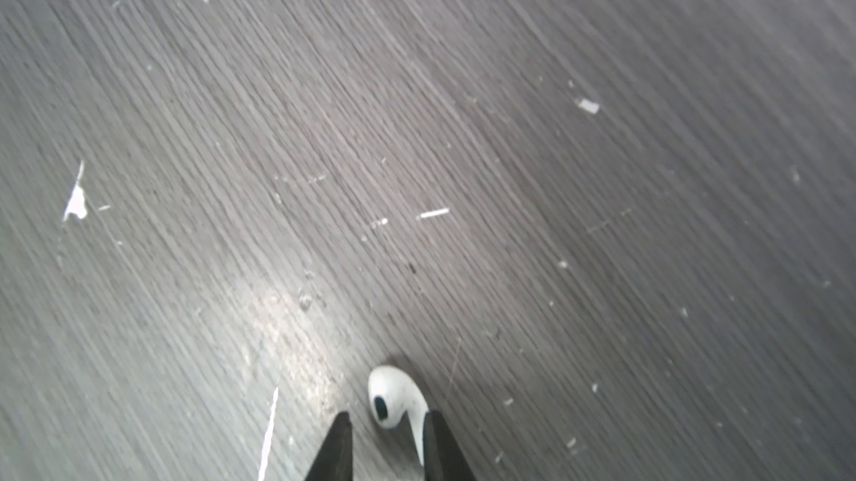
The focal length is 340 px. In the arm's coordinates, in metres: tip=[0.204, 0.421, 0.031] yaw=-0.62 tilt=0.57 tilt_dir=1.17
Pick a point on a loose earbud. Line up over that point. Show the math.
Loose earbud: pixel (394, 393)
Where the gripper would land: (391, 409)
Error right in the picture: about 0.001 m
Error up in the picture: about 0.004 m
Picture right, in the arm's axes = (cos(yaw), sin(yaw)) = (cos(-0.62), sin(-0.62)) = (0.814, -0.581)
Picture up, in the arm's axes = (-sin(yaw), cos(yaw)) = (0.581, 0.814)
Move = error right * picture right + error up * picture up = 0.001 * (0.814, -0.581) + 0.004 * (0.581, 0.814) = (0.003, 0.003) m
New position = tip + move = (0.204, 0.421) + (0.003, 0.003) = (0.207, 0.424) m
Length of the move = sqrt(0.003^2 + 0.003^2) = 0.004 m
Lined up to begin with (within 0.02 m)? 0.004 < 0.02, so yes
